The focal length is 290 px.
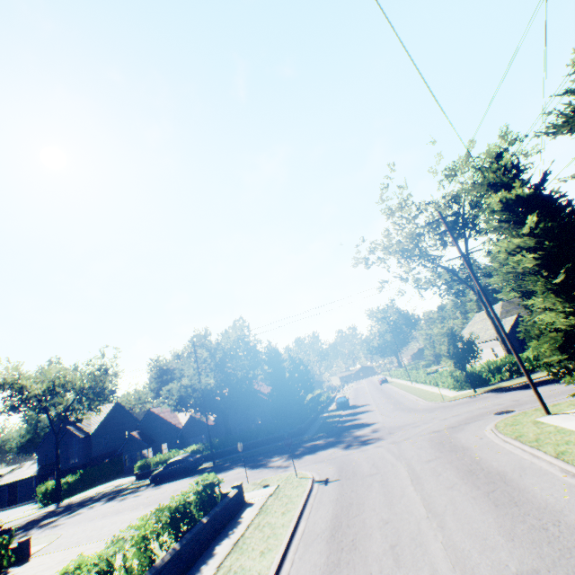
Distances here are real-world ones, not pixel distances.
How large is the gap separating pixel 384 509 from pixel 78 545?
16702 millimetres

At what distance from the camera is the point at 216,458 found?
30109 millimetres

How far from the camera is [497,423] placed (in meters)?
14.5

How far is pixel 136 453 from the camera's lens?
4456 centimetres

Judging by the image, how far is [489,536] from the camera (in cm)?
680

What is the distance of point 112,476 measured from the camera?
43656 millimetres

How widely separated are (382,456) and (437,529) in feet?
25.4

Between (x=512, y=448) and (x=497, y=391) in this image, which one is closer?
(x=512, y=448)

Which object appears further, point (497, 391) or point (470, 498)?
point (497, 391)

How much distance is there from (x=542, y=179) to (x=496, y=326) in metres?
21.7

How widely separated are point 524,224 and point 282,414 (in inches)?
1127

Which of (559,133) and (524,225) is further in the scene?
(524,225)

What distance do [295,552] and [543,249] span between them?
49.5 ft

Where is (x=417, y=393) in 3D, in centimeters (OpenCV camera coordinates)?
(1554, 1263, 3441)

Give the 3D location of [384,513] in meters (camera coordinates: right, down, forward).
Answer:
(3.12, 7.30, 9.29)

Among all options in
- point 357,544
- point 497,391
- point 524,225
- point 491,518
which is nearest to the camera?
point 491,518

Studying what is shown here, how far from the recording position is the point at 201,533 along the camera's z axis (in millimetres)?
10578

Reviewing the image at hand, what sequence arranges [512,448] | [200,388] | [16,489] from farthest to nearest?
[16,489] → [200,388] → [512,448]

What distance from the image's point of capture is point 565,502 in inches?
284

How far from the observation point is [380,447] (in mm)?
16641

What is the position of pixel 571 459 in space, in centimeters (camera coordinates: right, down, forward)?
(884, 535, 894)

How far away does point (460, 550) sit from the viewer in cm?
664

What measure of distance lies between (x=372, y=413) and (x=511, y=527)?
79.7ft
